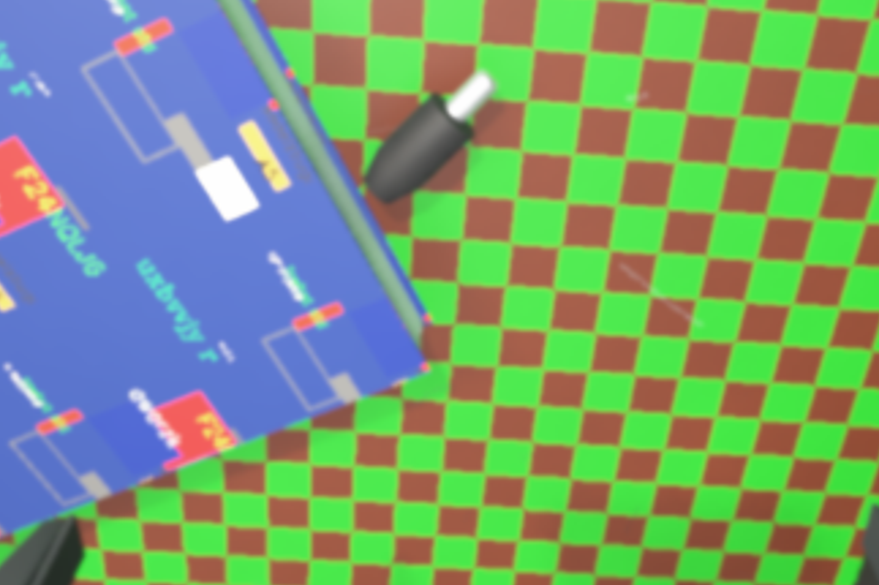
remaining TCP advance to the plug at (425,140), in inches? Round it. 4 inches
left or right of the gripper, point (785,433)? Right
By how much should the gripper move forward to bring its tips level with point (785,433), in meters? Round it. 0.11 meters
